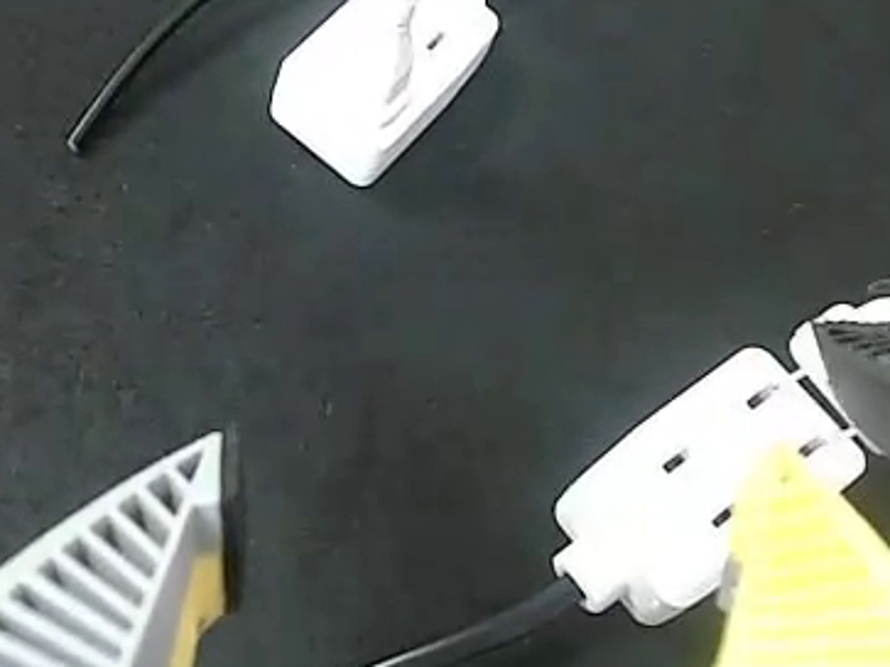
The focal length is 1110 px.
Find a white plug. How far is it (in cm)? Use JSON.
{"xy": [648, 513], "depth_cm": 19.2}
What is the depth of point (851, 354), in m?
0.169
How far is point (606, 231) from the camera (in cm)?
24.3
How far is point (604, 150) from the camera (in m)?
0.253
